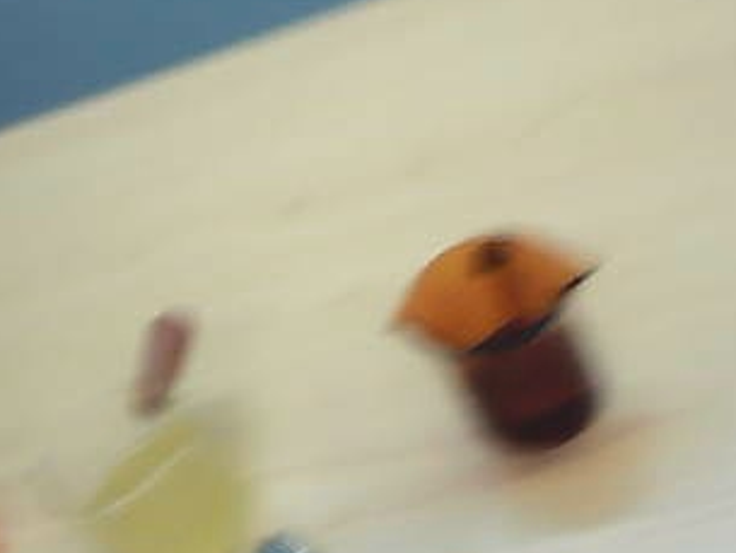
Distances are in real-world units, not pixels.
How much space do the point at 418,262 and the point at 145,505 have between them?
0.557 ft

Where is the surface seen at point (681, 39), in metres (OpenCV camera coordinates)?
(0.156, -0.118, 0.546)

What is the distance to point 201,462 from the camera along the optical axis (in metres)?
0.41

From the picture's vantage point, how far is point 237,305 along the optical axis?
52.5cm

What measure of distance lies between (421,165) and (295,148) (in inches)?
3.44

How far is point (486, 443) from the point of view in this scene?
41.1 cm

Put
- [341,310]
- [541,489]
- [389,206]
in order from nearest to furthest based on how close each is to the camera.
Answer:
[541,489] < [341,310] < [389,206]

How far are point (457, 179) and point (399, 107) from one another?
84mm

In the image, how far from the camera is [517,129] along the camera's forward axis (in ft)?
1.78

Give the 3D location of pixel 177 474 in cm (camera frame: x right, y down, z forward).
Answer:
(-6.9, 7.2, 40.1)

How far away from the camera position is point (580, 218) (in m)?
0.48

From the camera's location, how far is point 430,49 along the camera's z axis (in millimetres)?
626

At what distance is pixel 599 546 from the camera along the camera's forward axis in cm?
36.4

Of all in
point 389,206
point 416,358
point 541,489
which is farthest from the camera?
point 389,206

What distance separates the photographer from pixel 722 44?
0.53 metres

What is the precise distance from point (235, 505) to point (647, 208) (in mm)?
210

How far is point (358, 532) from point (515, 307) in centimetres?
10.0

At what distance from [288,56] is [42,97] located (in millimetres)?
1258

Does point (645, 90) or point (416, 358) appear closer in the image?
point (416, 358)

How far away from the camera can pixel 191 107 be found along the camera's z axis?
0.68 metres

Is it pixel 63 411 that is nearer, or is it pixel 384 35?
pixel 63 411

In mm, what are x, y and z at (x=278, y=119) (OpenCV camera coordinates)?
(-52, -91, 632)

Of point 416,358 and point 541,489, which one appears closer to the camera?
point 541,489
